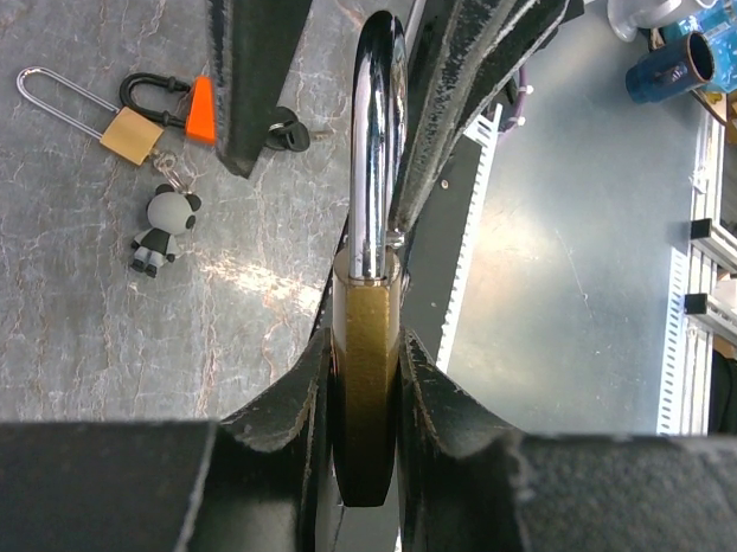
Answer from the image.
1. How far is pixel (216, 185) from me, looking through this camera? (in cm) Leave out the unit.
32.4
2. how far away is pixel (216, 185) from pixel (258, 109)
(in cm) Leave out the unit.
22.3
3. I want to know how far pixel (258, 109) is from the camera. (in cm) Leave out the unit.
11.6
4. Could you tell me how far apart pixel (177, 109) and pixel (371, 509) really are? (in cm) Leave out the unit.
32.3
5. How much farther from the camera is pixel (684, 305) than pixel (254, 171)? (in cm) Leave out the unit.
28.2
